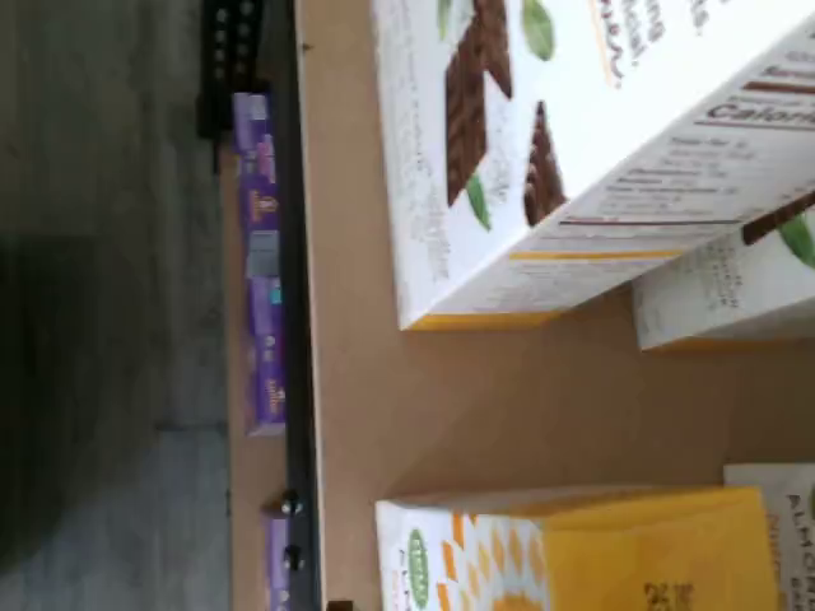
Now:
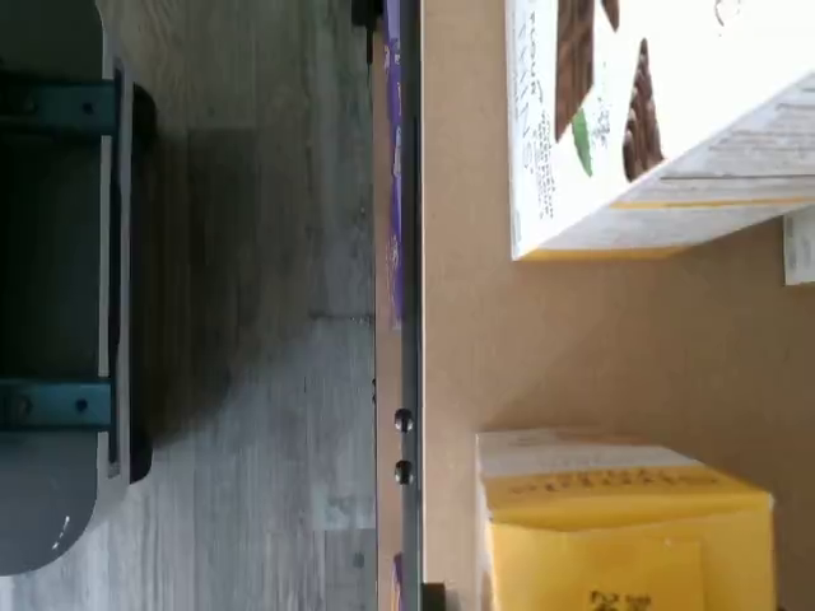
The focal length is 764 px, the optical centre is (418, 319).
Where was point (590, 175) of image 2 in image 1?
[488, 229]
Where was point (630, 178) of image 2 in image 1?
[532, 224]
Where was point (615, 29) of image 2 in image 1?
[509, 99]
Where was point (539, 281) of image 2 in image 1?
[426, 350]
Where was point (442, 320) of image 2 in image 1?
[335, 390]
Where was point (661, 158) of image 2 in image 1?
[564, 200]
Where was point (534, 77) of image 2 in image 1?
[420, 155]
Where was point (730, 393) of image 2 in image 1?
[603, 449]
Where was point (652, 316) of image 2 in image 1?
[530, 379]
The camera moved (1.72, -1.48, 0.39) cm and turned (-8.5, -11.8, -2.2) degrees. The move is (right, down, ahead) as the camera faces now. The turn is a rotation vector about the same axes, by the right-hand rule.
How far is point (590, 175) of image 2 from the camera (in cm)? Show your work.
Match in image 1: (488, 229)
Lens distortion: small
Without the rotation = (488, 229) rotated by (8.5, 11.8, 2.2) degrees = (663, 110)
Disparity in x = 663 - 590 = 73 px
Pixels from centre = 663 - 418 = 245 px
Depth = (focal length · move right - pixels from centre · move ahead) / disparity = (764 · 1.72 - 245 · 0.39) / 73 = (1314.08 - 95.55) / 73 = 1218.53 / 73 = 16.7 cm
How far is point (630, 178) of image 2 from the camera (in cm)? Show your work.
Match in image 1: (532, 224)
Lens distortion: small
Without the rotation = (532, 224) rotated by (8.5, 11.8, 2.2) degrees = (713, 105)
Disparity in x = 713 - 630 = 83 px
Pixels from centre = 713 - 418 = 295 px
Depth = (focal length · move right - pixels from centre · move ahead) / disparity = (764 · 1.72 - 295 · 0.39) / 83 = (1314.08 - 115.05) / 83 = 1199.03 / 83 = 14.4 cm
